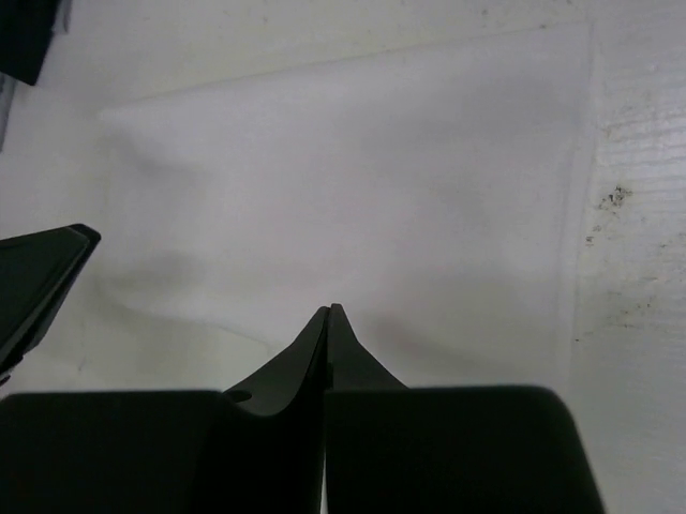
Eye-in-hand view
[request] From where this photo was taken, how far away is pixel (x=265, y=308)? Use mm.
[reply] I'd estimate 263 mm.
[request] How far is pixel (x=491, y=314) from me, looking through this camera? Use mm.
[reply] The depth is 185 mm.
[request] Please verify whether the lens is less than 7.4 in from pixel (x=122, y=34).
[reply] nope
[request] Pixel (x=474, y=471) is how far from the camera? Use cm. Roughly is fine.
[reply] Roughly 3 cm from the viewpoint.
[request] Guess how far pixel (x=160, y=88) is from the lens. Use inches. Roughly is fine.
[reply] Somewhere near 13 in.
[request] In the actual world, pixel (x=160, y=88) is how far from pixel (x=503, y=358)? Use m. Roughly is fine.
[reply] The distance is about 0.31 m.
